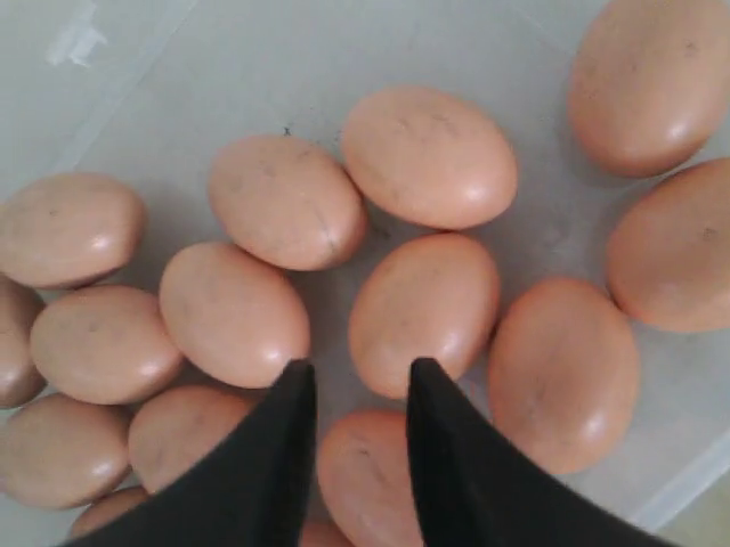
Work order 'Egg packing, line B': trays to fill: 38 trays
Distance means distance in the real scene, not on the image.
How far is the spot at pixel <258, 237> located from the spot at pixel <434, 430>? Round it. About 10cm
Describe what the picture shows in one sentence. Many brown eggs lie scattered on a pale grey surface, with two dark gripper fingers reaching in from the bottom edge.
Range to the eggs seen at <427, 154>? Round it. About 16cm
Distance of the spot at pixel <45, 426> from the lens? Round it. About 20cm
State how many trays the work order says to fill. The work order says to fill 38 trays.
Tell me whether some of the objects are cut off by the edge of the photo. Yes, some are cut off.
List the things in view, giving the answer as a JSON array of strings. ["brown eggs", "pale grey surface", "dark gripper fingers"]
